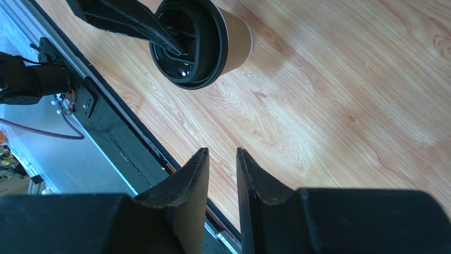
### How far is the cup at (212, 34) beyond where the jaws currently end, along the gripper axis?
The approach depth from the fingertips to the cup at (212, 34) is about 10.3 cm.

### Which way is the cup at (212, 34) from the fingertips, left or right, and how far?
The lateral offset of the cup at (212, 34) from the gripper fingertips is 0.9 cm to the left.

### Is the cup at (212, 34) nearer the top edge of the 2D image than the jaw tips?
Yes.

